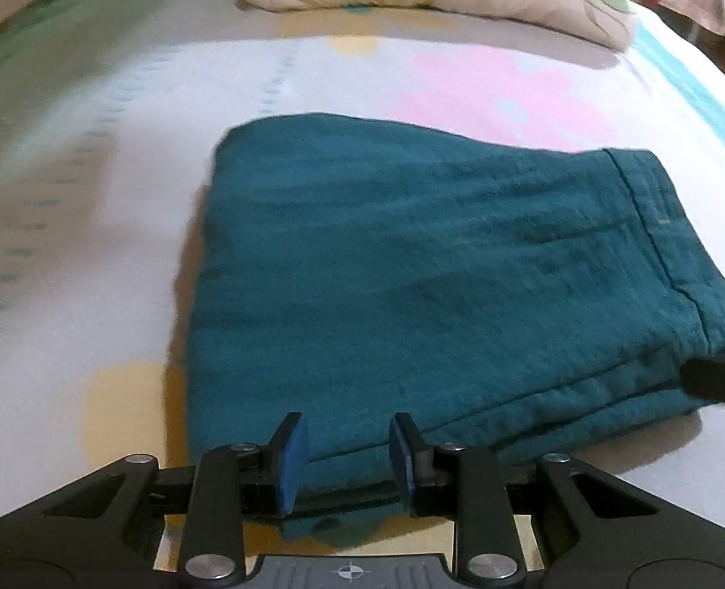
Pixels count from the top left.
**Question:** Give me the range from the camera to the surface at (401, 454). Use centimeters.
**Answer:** Looks like 10.8 cm.

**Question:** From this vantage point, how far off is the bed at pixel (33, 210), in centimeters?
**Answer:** Somewhere near 30.1 cm.

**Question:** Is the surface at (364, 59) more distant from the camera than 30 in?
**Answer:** No

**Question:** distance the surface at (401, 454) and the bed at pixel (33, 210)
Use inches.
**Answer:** The distance is about 13.4 in.

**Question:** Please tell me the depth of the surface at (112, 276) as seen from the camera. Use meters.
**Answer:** 0.262 m, roughly.

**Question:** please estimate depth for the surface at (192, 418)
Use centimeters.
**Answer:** It's roughly 17.7 cm from the lens.

